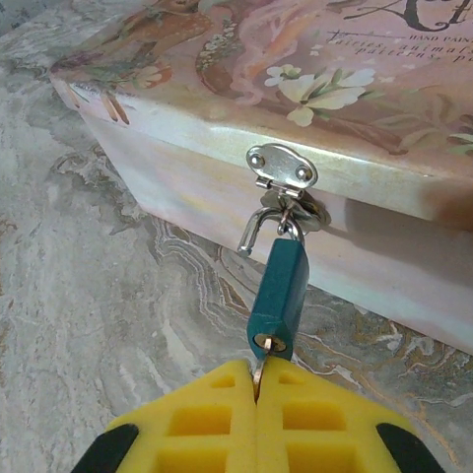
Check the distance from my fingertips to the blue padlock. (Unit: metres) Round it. 0.02 metres
